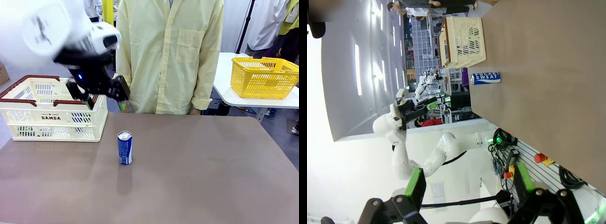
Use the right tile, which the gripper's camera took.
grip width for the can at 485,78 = 50 millimeters
